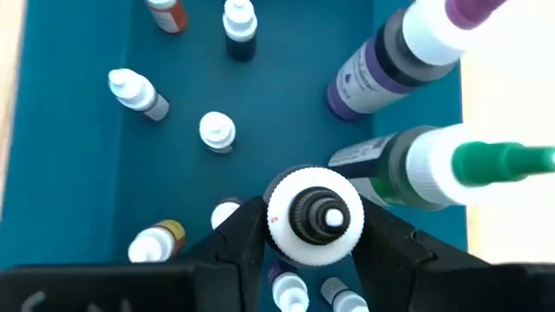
**Question:** Before I pick it up, is the bottle located at <132, 87> wider than 1.1in?
**Answer:** No.

**Question:** What's the as-the-crow-flies distance from the purple cap located at <469, 12> to the green cap located at <486, 164>? Roughly is fine.
**Answer:** 2in.

**Question:** Please tell me the depth of the bottle located at <132, 87> as seen from the camera. Roughly is fine.
**Answer:** 5in.

